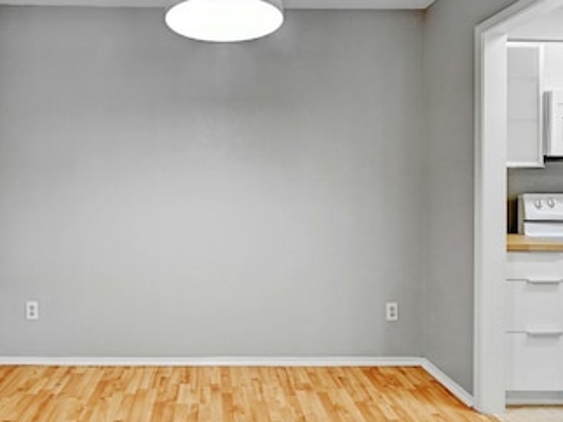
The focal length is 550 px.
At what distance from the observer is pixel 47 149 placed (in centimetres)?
373

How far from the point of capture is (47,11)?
369 cm

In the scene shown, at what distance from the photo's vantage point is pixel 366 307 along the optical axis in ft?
13.4

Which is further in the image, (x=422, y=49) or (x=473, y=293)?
(x=422, y=49)

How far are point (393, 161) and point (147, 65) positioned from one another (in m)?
1.91

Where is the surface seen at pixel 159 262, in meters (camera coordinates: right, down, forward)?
(-0.89, 0.37, 3.87)

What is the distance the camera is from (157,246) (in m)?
3.86

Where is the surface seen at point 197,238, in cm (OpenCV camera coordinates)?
(-61, 19, 389)

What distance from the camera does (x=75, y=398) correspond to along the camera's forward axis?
127 inches

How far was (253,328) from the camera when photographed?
13.0ft

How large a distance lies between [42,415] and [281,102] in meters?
2.55

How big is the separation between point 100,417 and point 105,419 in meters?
0.04

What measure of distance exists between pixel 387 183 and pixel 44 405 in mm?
2712

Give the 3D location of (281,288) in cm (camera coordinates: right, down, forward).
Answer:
(-2, 56, 400)

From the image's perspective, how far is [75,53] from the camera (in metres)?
3.73

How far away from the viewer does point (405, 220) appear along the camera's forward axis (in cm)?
409

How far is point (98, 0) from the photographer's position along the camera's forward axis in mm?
3575

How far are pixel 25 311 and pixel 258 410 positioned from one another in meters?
1.86

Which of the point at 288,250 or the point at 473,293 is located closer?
the point at 473,293

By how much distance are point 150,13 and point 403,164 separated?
2129 millimetres
